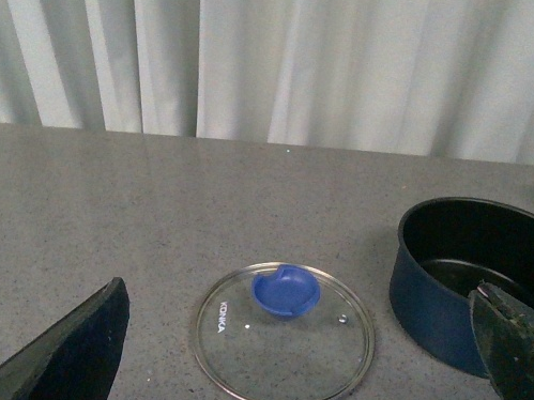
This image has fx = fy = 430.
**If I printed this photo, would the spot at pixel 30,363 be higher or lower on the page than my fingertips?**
In the photo, the spot at pixel 30,363 appears lower than the fingertips.

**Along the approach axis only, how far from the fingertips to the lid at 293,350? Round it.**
19 cm forward.

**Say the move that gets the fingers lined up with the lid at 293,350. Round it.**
It needs 3 cm right and 23 cm down.

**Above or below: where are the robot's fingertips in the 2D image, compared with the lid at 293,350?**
The robot's fingertips appear above the lid at 293,350 in the 2D image.

